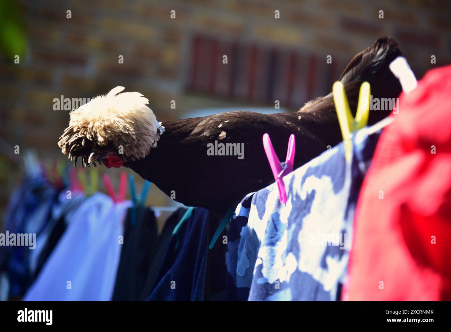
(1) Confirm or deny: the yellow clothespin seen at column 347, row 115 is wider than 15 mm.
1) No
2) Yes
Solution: 2) Yes
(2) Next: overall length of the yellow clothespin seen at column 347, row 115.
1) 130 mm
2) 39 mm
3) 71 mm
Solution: 3) 71 mm
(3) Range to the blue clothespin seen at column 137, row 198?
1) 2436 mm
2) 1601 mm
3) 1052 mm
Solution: 3) 1052 mm
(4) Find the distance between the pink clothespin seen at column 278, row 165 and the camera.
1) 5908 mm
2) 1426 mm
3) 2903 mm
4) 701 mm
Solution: 4) 701 mm
